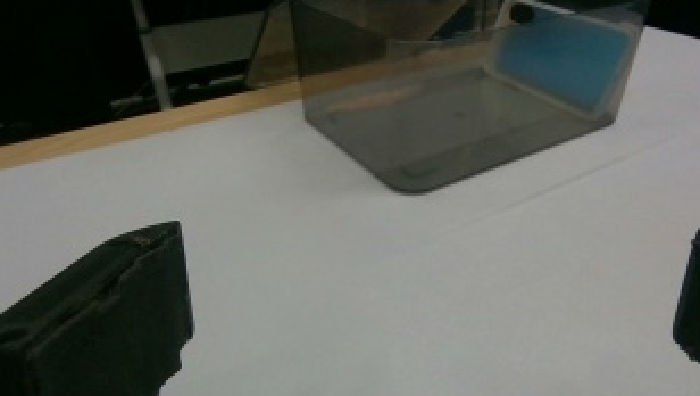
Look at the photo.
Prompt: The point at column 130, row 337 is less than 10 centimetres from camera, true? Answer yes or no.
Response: yes

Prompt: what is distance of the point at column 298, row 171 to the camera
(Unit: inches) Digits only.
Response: 14.2

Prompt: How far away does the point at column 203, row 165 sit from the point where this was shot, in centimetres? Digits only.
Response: 37.6

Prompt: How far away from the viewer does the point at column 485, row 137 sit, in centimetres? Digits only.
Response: 32.9

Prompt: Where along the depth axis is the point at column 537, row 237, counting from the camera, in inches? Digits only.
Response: 11.1

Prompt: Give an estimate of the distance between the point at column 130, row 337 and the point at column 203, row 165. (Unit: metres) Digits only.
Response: 0.316

